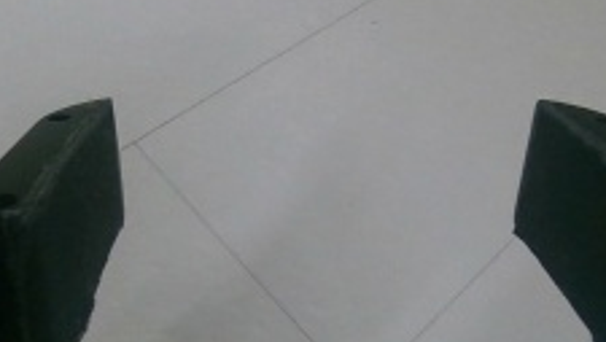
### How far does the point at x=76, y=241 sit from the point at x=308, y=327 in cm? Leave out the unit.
7.6

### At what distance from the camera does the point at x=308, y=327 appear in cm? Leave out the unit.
14.8

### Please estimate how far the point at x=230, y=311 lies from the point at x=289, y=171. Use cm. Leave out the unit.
4.6

